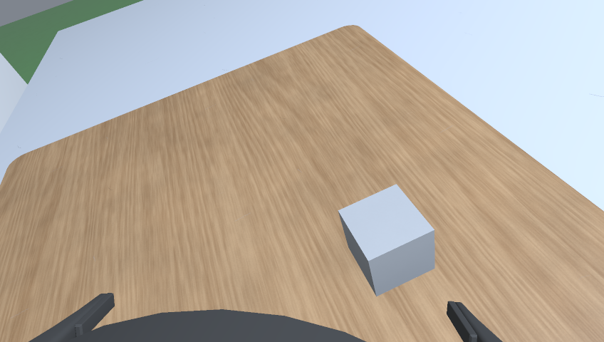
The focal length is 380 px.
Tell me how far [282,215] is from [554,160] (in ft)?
0.630

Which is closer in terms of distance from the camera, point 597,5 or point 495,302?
point 495,302

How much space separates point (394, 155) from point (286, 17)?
34.2 centimetres

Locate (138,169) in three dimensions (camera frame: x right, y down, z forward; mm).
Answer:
(-158, -2, 368)

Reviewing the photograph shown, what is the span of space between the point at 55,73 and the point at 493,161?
660 millimetres

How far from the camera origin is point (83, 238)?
0.317 metres

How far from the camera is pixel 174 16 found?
26.72 inches

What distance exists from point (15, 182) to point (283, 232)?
32.5 centimetres

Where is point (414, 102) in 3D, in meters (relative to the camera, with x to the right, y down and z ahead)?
(0.100, -0.061, 0.336)

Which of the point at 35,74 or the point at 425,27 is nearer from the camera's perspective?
the point at 425,27

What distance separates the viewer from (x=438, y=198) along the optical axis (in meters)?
0.257

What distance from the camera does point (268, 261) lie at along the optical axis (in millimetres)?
255

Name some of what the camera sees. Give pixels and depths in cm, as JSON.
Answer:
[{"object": "block", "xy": [388, 239], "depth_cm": 20.0}]

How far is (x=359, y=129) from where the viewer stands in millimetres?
329

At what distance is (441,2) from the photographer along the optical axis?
46.3 centimetres

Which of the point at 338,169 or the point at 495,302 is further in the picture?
the point at 338,169

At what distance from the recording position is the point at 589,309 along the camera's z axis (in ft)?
0.617

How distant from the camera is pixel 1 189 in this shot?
0.403 metres
